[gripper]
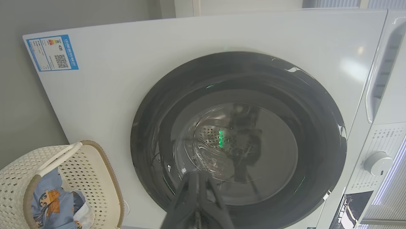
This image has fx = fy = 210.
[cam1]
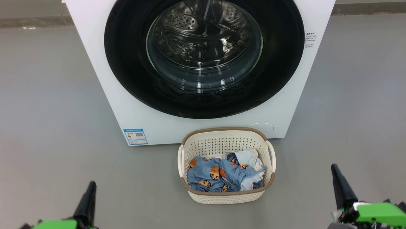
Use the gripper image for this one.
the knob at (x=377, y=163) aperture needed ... 4.9 centimeters
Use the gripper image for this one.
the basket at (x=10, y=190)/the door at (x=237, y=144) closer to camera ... the basket
